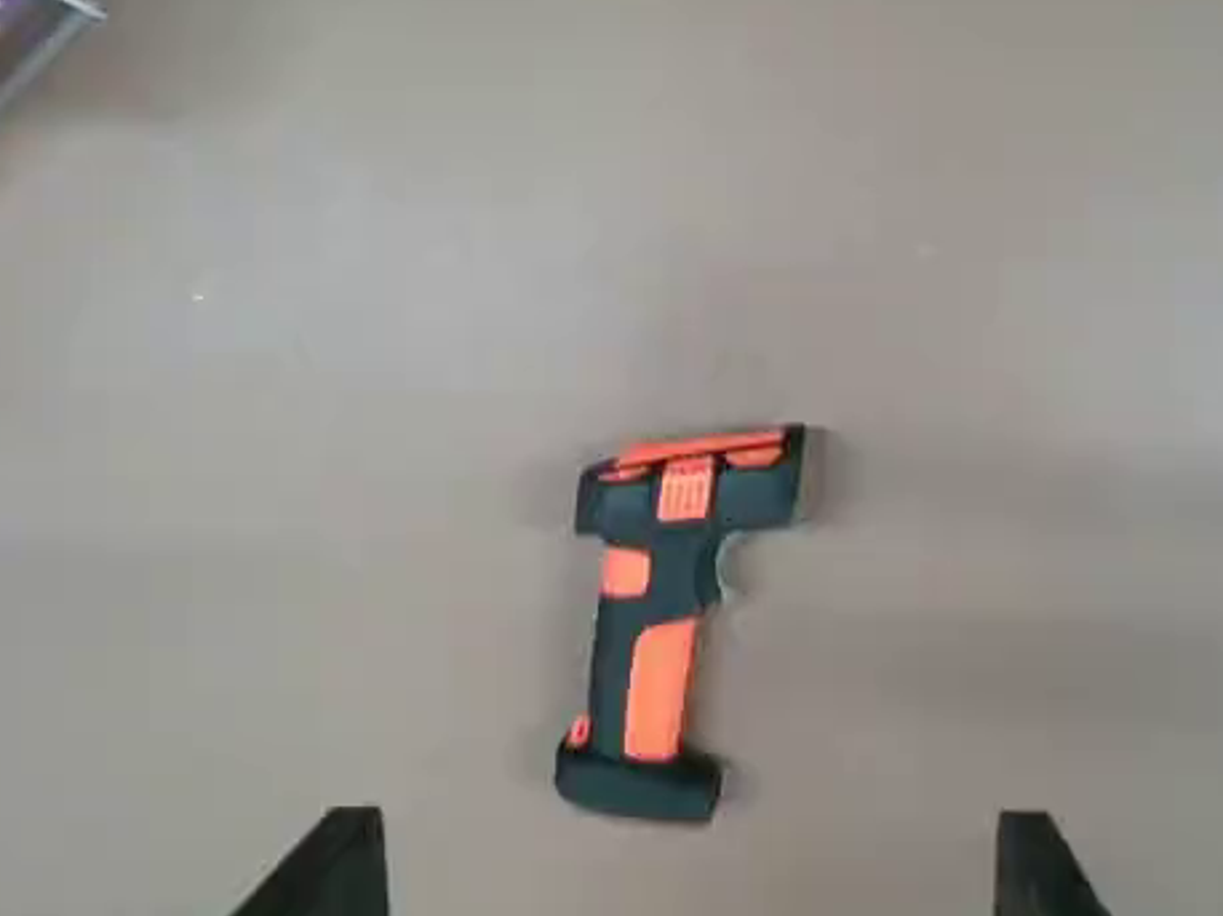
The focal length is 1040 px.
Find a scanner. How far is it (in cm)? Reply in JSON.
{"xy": [668, 618], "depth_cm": 46.2}
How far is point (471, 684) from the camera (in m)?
0.512
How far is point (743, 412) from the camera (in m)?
0.499
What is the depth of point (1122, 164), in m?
0.486
